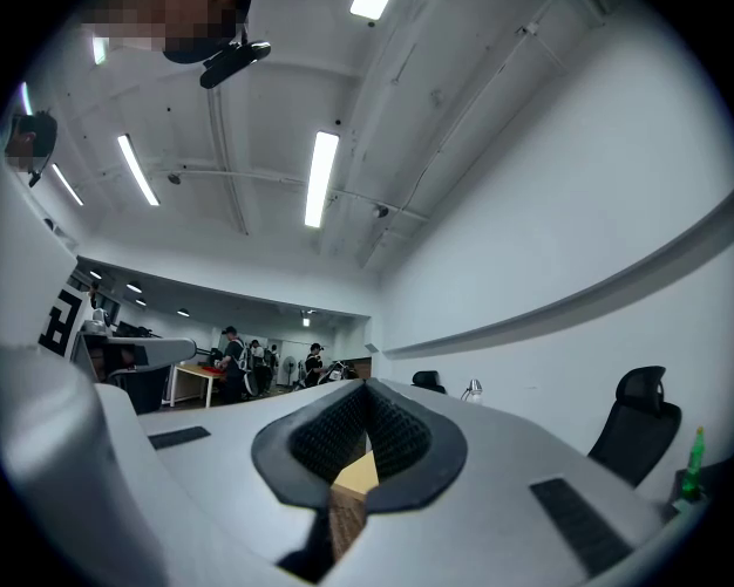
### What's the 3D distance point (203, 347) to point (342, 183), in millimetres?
It comes to 6379 mm.

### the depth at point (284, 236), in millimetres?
I'd estimate 3323 mm.

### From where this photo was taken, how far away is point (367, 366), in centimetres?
Roughly 412.9 cm.

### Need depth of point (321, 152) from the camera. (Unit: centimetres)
The camera is 134.7 cm from point (321, 152).

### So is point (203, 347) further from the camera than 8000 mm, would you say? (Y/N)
N

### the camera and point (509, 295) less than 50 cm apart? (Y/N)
N

